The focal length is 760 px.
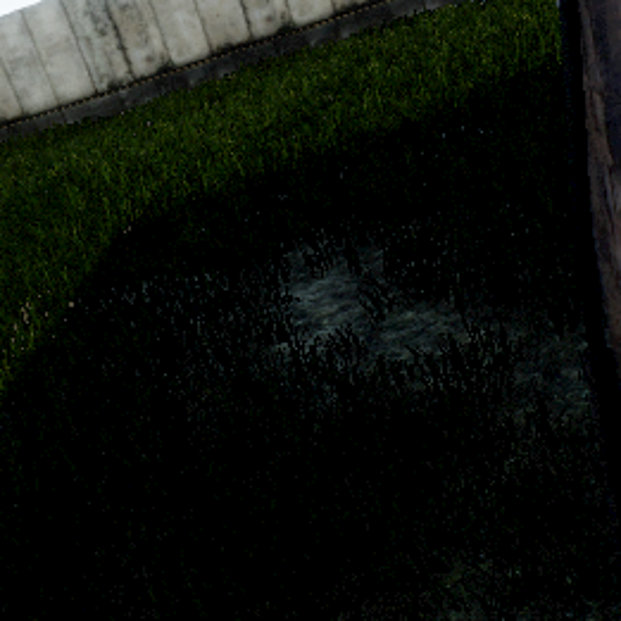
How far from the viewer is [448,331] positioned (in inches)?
213

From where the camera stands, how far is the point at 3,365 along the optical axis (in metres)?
6.35

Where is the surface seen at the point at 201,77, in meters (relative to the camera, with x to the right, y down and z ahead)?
(-3.25, -6.88, 22.04)

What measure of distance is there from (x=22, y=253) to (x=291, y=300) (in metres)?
5.32

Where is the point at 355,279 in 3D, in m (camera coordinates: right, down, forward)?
(0.38, -0.28, 6.67)

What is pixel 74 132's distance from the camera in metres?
21.3

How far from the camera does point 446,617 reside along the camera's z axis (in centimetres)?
299

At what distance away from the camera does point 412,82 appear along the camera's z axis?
1278 cm

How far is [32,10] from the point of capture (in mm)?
21228

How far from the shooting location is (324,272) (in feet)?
23.0

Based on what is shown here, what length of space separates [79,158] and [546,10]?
31.5 ft

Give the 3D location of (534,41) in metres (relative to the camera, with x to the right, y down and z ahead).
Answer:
(3.46, -4.23, 12.15)

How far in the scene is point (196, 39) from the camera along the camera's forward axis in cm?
2162

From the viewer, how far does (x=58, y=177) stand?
1464 centimetres

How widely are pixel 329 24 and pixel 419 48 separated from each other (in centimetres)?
695
